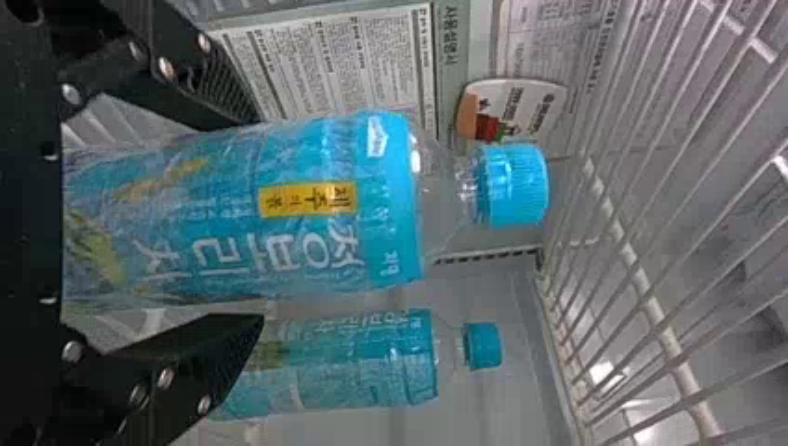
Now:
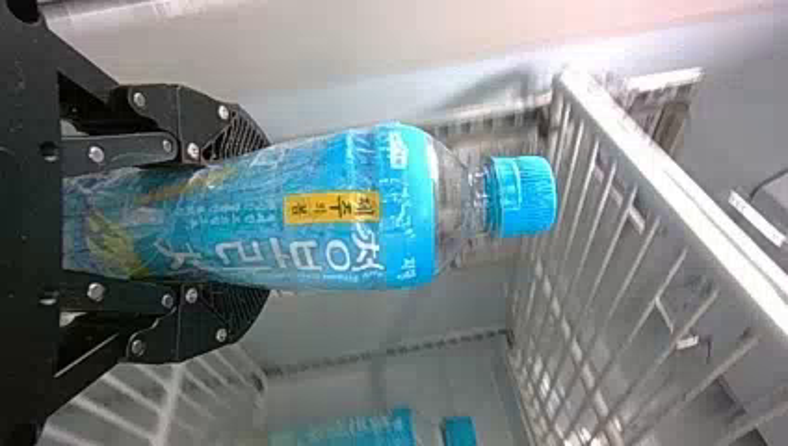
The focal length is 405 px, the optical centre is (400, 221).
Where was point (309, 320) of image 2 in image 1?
hidden
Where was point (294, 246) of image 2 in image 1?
moved
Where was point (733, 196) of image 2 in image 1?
out of view
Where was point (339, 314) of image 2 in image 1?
hidden
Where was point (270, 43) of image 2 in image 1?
out of view
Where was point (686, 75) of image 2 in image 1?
out of view
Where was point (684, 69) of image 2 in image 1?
out of view
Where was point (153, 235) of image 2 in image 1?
moved
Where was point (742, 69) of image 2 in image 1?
out of view
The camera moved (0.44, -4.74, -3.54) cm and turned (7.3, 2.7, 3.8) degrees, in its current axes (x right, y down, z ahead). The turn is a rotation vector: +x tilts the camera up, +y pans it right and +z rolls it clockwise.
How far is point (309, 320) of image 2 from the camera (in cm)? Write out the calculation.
Same point in image 1: hidden, so can't triangulate
Depth ≈ 38.9 cm
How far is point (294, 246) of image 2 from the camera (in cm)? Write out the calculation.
Same point in image 1: it moved, so can't triangulate
Depth ≈ 13.0 cm
